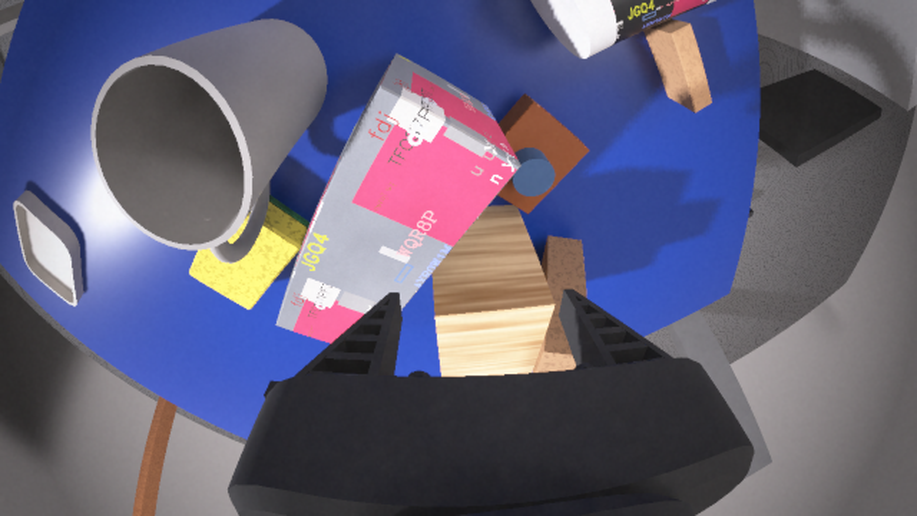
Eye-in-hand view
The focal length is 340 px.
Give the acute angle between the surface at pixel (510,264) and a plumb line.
0°
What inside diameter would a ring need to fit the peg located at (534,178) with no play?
1.0 inches
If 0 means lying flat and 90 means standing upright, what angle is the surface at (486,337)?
0°
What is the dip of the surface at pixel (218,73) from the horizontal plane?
90°
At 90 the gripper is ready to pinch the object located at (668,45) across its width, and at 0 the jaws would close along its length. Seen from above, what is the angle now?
53°
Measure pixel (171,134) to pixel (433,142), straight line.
5.4 inches
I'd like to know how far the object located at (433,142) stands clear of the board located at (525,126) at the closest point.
0.5 inches
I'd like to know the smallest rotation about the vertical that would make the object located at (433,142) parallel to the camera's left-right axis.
56°
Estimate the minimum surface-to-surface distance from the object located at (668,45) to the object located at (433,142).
4.5 inches
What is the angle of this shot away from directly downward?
43°
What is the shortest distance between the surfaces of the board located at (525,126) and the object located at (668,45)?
3.0 inches
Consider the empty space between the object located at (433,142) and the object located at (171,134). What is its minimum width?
1.0 inches
